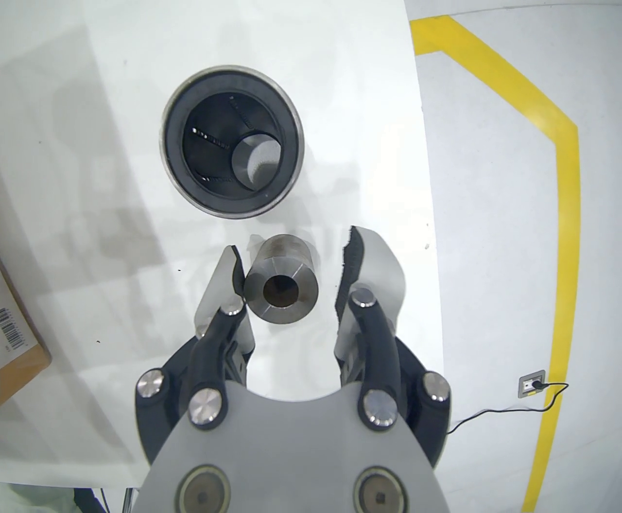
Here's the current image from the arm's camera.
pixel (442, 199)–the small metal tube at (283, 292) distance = 79 cm
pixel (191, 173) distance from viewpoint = 9 cm
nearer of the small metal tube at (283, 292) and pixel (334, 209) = The small metal tube at (283, 292)
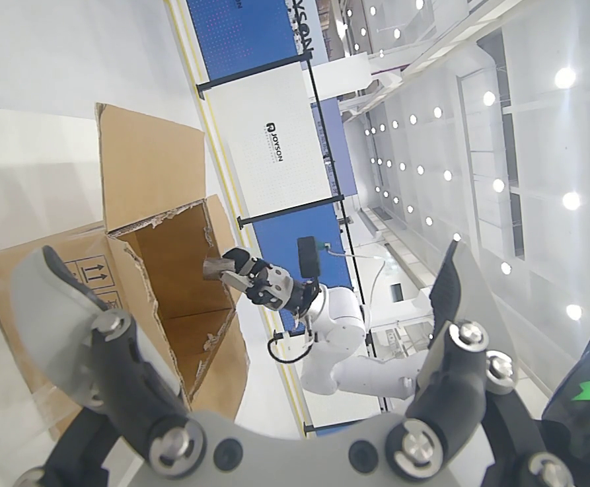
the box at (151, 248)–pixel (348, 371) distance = 53 cm
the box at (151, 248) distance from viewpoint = 62 cm
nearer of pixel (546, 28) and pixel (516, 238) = Pixel (546, 28)
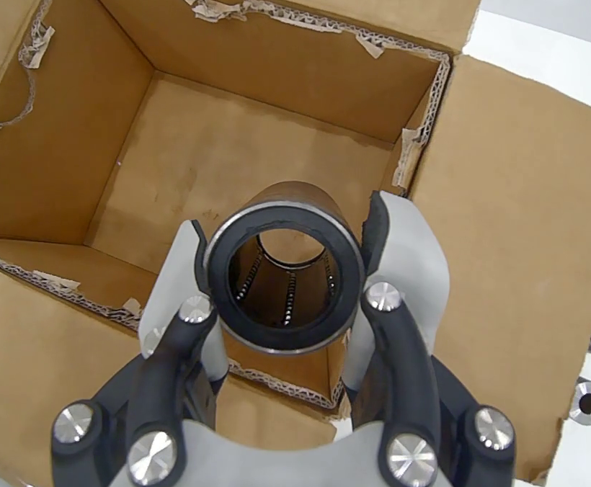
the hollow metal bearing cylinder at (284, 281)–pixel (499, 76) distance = 19 cm
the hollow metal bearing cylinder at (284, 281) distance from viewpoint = 14 cm
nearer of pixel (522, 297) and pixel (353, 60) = Pixel (522, 297)
